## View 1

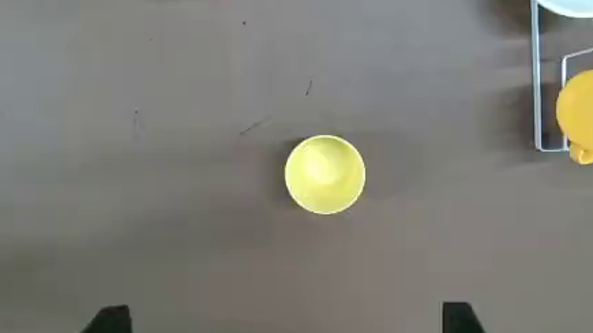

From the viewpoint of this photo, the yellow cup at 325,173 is 55.7cm away.
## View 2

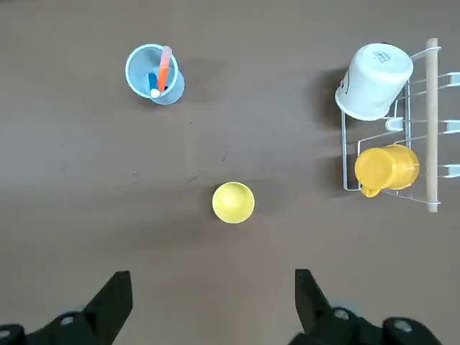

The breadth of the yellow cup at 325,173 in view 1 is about 7.9cm.
